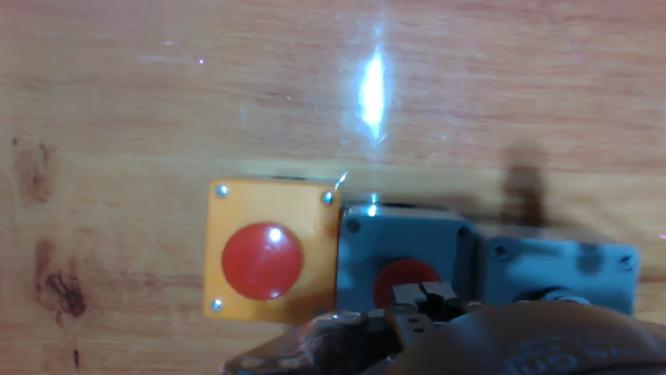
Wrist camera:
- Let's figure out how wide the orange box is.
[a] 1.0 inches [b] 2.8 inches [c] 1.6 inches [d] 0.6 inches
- b
